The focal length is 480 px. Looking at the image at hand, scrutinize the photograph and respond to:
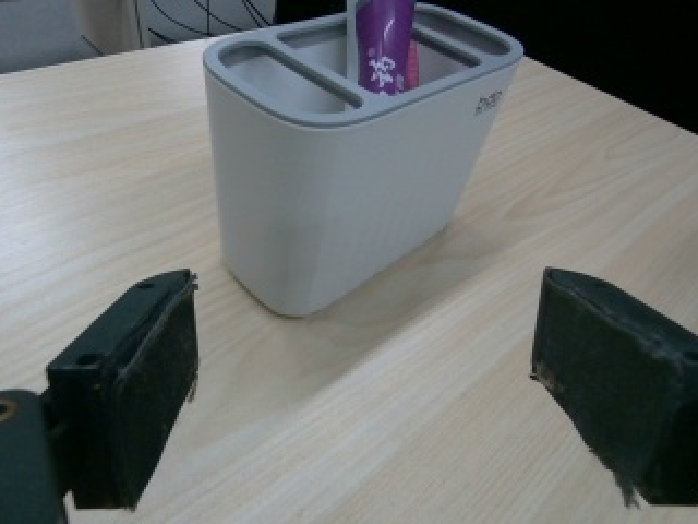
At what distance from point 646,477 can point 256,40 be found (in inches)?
7.71

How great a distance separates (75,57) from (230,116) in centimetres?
196.1

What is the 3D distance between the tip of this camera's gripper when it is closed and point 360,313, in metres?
0.135

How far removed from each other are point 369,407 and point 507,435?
2.45 inches

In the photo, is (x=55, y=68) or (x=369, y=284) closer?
(x=369, y=284)

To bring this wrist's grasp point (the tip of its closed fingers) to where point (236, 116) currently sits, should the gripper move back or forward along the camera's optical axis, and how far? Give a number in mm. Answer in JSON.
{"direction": "forward", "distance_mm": 63}

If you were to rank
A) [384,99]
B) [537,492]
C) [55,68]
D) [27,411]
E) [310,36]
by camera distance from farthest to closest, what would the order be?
[55,68]
[310,36]
[537,492]
[384,99]
[27,411]

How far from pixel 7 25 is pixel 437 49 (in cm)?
229.0

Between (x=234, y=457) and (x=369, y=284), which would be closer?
(x=234, y=457)

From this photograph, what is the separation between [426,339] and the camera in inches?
9.55

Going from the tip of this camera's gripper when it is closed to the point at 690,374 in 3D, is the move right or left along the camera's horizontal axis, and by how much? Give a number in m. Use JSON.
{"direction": "right", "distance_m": 0.042}

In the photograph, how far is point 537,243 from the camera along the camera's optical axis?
31.3cm

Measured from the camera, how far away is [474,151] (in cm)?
25.2

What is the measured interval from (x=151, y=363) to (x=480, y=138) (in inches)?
8.41

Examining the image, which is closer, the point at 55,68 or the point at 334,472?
the point at 334,472

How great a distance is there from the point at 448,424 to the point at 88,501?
0.556 ft

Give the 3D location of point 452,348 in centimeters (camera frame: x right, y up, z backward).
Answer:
(5.2, -4.4, -24.2)

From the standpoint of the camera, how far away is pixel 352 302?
0.828 ft

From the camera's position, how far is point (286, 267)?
8.37 inches

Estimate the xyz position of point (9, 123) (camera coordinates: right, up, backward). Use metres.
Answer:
(-0.236, 0.097, -0.318)

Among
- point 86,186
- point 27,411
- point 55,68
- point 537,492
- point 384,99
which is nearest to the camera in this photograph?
point 27,411

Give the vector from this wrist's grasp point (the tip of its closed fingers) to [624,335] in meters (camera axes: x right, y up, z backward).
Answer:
(0.038, -0.004, 0.038)

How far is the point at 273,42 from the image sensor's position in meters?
0.198

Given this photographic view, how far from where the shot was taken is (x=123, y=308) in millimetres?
80

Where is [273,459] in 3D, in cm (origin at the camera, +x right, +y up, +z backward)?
(-3.0, -7.9, -18.8)

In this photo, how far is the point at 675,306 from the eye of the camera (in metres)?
0.291

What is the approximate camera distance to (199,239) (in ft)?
0.878
